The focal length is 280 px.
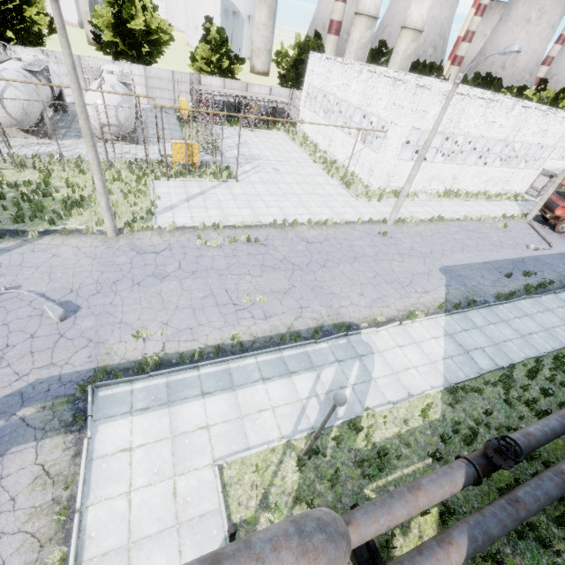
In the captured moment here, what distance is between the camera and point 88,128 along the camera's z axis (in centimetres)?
1085

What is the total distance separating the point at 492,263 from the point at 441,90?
13229 mm

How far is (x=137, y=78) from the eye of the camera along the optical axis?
31.2m

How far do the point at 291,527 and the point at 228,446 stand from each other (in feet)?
19.3

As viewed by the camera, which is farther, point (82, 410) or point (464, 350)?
point (464, 350)

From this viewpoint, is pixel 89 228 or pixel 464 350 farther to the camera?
pixel 89 228

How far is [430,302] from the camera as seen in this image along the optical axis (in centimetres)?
1448

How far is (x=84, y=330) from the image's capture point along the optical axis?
9.87 m

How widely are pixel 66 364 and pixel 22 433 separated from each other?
81.2 inches

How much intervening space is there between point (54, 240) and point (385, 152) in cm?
2317

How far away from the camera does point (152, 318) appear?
1076 cm

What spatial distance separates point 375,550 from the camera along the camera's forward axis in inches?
254

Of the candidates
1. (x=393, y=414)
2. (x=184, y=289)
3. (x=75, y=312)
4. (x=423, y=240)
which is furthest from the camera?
(x=423, y=240)

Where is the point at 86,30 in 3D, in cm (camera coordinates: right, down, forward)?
(-4073, -5250, 5884)

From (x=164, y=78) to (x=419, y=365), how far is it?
126ft

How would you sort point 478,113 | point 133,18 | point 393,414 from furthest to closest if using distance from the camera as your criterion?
point 133,18 > point 478,113 > point 393,414

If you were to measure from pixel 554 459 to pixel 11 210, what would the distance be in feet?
81.7

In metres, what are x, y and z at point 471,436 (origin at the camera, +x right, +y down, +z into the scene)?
(6.20, 5.04, 9.25)

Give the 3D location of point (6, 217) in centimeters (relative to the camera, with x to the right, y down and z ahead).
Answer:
(-1334, -314, 1366)

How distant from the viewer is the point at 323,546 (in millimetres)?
2713

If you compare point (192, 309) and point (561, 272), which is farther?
point (561, 272)

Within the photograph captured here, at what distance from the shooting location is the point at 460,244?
2000cm

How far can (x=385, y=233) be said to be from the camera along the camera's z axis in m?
18.9
